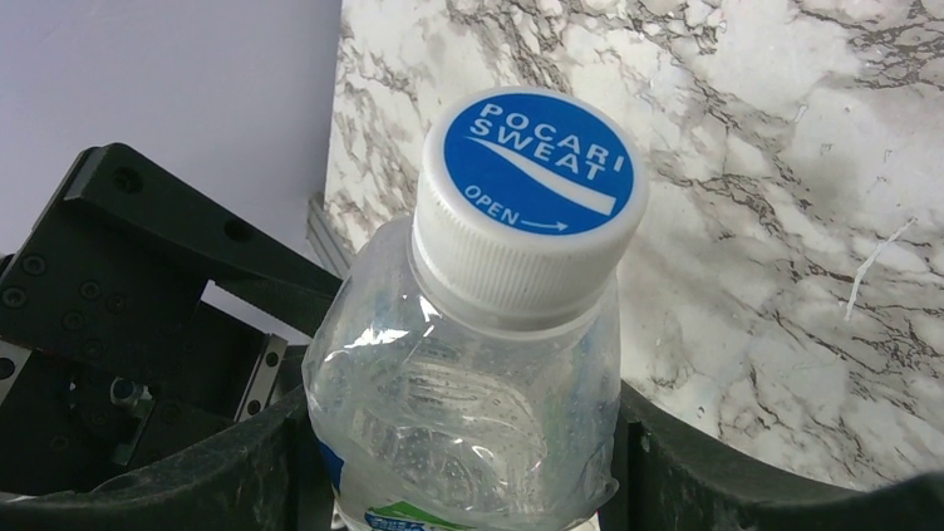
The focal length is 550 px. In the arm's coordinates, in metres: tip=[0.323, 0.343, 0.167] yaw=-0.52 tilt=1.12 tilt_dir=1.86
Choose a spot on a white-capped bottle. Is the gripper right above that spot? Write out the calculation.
White-capped bottle: at (461, 363)
Spot straight below the gripper: (766, 305)
Error right in the picture: about 0.048 m (measured in the arm's xy plane; from this camera angle, the point appears left of the landing spot)
Error up in the picture: about 0.021 m (measured in the arm's xy plane; from this camera angle, the point appears below the landing spot)
Picture right, in the arm's axes = (cos(yaw), sin(yaw)) = (cos(-0.52), sin(-0.52)) = (0.868, -0.497)
Picture up, in the arm's axes = (-sin(yaw), cos(yaw)) = (0.497, 0.868)
Move = error right * picture right + error up * picture up = 0.048 * (0.868, -0.497) + 0.021 * (0.497, 0.868) = (0.052, -0.006) m
Target = tip + move = (0.323, 0.343) + (0.052, -0.006) = (0.375, 0.337) m
Distance to move = sqrt(0.052^2 + (-0.006)^2) = 0.052 m
Lined up (within 0.02 m)? 0.052 >= 0.02, so no
